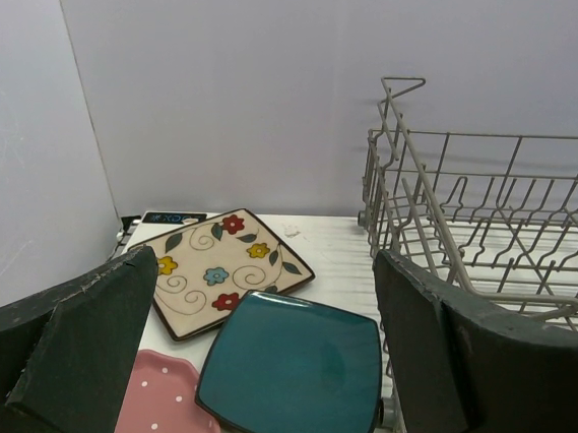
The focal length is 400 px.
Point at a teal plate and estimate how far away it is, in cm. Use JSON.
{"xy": [291, 376], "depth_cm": 42.6}
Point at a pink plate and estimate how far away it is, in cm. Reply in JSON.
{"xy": [159, 417], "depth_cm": 39.7}
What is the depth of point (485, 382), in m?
0.068
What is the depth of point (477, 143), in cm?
62.0
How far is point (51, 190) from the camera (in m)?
0.511
